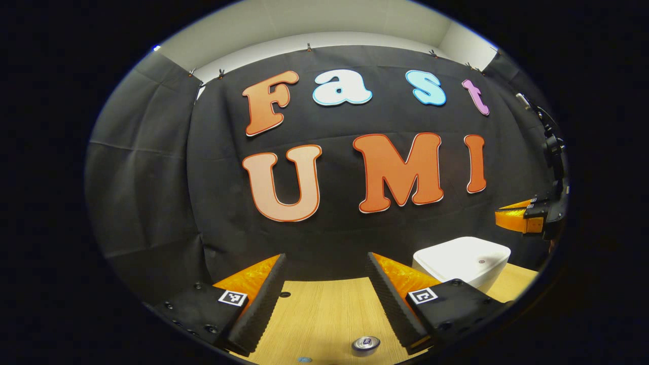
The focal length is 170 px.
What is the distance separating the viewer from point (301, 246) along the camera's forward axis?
57.9 cm

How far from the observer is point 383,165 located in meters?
0.536

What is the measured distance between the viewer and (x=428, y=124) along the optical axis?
1.651 feet

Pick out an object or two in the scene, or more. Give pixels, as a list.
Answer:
- pop can [366, 344]

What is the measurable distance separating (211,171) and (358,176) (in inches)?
23.62

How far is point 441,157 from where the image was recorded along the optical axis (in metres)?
0.489

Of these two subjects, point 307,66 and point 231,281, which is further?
point 307,66

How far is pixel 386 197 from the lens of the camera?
1.787 feet

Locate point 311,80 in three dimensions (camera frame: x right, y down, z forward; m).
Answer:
(-0.059, -0.526, 0.571)

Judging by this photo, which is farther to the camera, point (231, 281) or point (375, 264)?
point (375, 264)

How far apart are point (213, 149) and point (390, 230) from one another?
82.4 centimetres

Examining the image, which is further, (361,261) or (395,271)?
(361,261)

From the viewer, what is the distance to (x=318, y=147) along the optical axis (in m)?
0.556

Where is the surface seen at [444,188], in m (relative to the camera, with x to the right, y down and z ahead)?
(0.456, 0.011, 0.497)

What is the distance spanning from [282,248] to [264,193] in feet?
0.833

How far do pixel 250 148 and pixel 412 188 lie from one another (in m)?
0.652

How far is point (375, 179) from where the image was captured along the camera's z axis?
0.542 m

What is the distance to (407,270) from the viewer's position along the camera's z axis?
98 millimetres
